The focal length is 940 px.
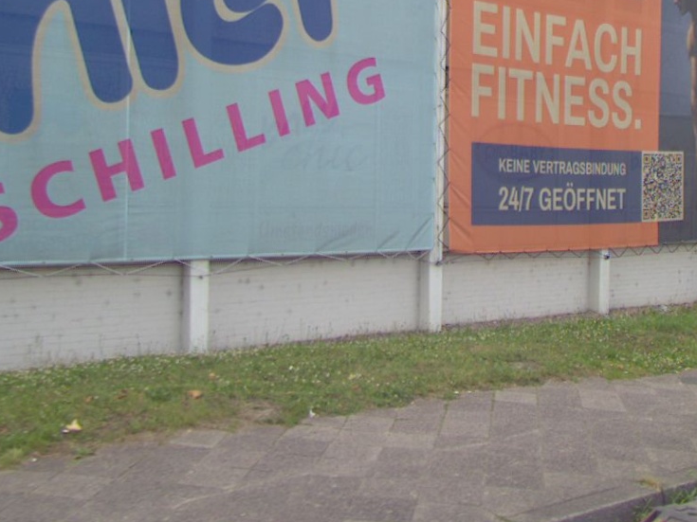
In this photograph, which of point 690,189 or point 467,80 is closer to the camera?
point 467,80

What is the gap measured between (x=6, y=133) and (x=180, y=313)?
2983mm

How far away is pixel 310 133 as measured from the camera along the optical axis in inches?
482

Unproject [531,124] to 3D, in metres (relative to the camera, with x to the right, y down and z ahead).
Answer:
(2.87, -2.05, 14.52)

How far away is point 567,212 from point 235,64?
629cm

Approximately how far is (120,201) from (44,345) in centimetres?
176

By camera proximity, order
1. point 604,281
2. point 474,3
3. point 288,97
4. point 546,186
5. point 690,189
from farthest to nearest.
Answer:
point 690,189, point 604,281, point 546,186, point 474,3, point 288,97

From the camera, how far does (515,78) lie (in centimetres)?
1426

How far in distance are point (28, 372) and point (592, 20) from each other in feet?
33.3

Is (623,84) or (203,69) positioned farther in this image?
(623,84)

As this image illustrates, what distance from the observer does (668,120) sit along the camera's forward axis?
16.6 meters

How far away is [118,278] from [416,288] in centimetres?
452

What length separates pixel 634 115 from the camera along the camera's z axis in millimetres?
15917

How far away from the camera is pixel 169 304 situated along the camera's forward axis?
11.6m

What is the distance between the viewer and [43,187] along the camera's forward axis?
10.3 metres

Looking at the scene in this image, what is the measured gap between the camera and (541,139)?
14660mm

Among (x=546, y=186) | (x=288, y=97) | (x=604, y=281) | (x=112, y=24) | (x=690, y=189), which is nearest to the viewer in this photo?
(x=112, y=24)

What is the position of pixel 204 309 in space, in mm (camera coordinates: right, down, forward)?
(-1741, 559, 11628)

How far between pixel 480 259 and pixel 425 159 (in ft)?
6.57

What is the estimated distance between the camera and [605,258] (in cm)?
1580

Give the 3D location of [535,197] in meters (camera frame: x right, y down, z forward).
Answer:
(2.97, -0.97, 14.71)

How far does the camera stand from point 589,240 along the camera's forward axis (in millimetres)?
15464
